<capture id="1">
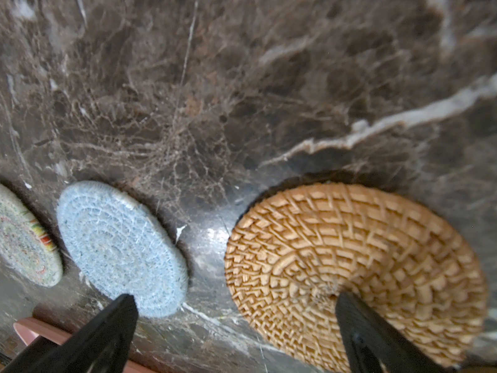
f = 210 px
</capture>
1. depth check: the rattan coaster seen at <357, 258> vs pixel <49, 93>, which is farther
Pixel <49, 93>.
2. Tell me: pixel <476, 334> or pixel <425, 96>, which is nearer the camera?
Pixel <425, 96>.
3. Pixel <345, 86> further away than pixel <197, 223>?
No.
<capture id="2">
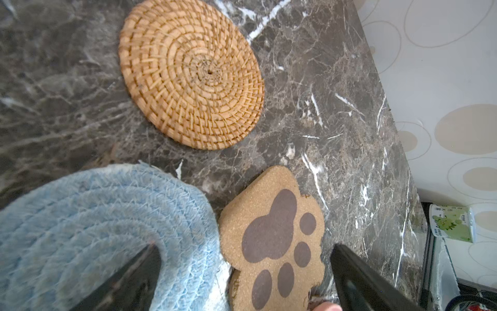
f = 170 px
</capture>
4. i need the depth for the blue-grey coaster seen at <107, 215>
89 mm.
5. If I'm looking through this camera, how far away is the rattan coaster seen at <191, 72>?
123 mm.
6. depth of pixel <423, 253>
380 mm.
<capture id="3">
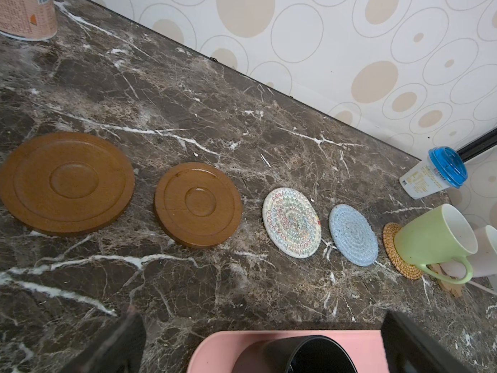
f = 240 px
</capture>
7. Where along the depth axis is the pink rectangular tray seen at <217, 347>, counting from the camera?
241 mm.
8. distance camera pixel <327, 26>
465 mm.
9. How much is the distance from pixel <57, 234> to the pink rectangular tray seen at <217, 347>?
181 mm.
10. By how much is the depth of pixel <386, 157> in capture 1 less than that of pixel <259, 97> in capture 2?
81 mm.
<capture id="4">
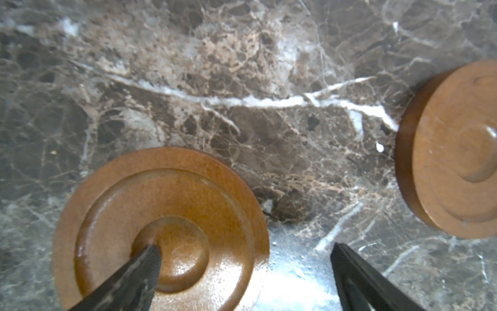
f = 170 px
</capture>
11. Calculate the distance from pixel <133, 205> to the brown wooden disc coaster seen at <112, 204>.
10 mm.
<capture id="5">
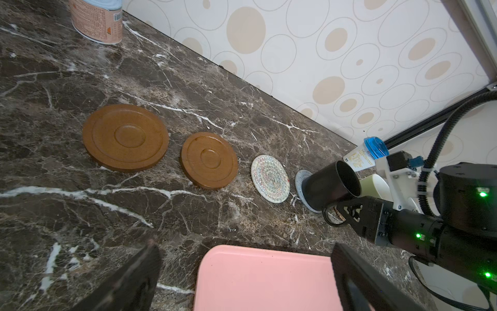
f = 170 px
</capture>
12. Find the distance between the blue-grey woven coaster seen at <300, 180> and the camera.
435 mm.
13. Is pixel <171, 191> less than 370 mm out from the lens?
Yes.
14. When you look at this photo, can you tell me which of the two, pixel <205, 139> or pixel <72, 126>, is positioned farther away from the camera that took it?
Pixel <205, 139>.
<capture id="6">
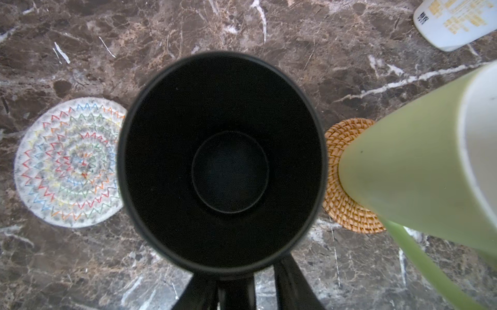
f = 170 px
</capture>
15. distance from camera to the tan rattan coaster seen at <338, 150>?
174 mm.
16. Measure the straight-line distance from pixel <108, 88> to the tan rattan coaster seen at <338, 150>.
234 mm.
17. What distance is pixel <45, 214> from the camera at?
142 mm.
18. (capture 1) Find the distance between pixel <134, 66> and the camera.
88 mm.
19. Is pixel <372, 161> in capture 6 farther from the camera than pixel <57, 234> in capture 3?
No.
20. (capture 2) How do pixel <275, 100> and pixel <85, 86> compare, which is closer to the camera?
Pixel <85, 86>.
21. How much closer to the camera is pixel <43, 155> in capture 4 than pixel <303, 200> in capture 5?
318 mm.
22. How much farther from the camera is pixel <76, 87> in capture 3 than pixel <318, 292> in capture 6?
161 mm.
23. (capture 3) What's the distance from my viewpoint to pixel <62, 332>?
206 mm.
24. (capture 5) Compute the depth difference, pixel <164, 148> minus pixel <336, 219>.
-170 mm.
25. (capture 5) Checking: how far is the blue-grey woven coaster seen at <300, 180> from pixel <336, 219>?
140 mm.
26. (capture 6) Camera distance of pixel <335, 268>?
162 mm.
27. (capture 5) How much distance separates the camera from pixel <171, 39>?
439 mm.
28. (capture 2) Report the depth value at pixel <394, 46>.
364 mm.
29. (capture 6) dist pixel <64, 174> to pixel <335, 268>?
254 mm.
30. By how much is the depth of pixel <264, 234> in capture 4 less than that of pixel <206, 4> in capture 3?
343 mm.
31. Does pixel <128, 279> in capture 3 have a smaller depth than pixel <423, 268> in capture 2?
Yes.
